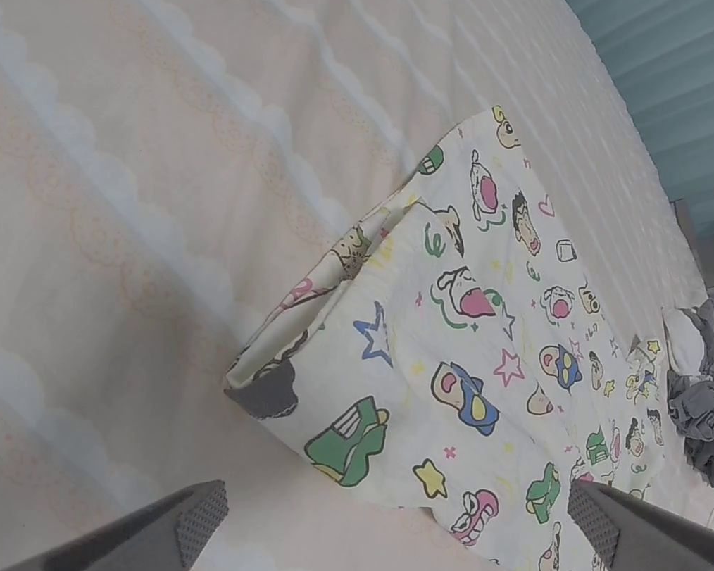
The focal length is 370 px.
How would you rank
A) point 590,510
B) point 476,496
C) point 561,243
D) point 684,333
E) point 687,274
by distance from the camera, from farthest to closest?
1. point 687,274
2. point 684,333
3. point 561,243
4. point 476,496
5. point 590,510

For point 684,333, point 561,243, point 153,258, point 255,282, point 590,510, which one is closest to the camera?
point 590,510

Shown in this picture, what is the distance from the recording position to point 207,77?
16.3cm

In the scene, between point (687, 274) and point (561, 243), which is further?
point (687, 274)

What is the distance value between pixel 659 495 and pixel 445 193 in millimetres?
679

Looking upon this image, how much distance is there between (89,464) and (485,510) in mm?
199

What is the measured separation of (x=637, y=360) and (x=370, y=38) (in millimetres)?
468

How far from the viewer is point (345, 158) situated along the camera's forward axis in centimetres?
20.1

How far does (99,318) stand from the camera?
119 mm

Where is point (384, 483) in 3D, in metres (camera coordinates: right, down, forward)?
(0.012, 0.095, 0.160)

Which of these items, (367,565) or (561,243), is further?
(561,243)

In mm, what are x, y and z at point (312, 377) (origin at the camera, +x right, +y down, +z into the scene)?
(-15, 30, 120)

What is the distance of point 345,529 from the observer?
0.151 metres

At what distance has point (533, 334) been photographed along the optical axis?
0.279 meters

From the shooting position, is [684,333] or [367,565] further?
[684,333]

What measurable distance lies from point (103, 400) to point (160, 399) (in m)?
0.020

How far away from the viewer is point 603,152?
56.7 centimetres

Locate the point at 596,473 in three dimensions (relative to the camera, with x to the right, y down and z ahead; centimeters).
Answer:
(25.4, 20.2, 31.2)

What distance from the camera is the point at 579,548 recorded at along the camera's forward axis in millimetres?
247

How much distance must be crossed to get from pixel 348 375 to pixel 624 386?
42.1 centimetres

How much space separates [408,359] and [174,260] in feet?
0.358

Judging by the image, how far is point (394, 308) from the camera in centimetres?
15.6

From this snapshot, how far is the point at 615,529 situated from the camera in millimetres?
59
